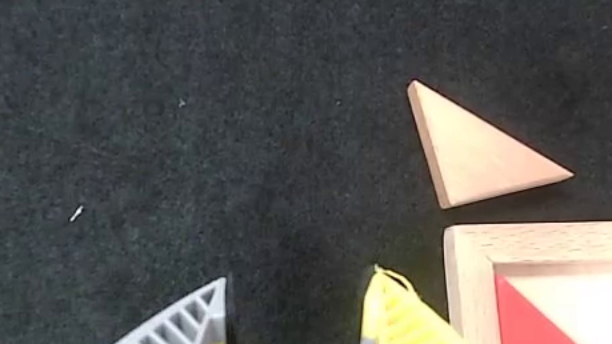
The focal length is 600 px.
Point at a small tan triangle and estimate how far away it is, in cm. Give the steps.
Pixel: (479, 164)
Opposite edges: (445, 207), (492, 127)
Size in the image = sqrt((492 - 445)^2 + (207 - 127)^2) = 93 px
Real size: about 2.4 cm
Distance from the camera = focal length * real size / size in the image = 600 * 2.4 / 93 = 15.5 cm
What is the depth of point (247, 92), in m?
0.17
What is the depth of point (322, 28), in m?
0.17
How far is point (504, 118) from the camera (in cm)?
16.8
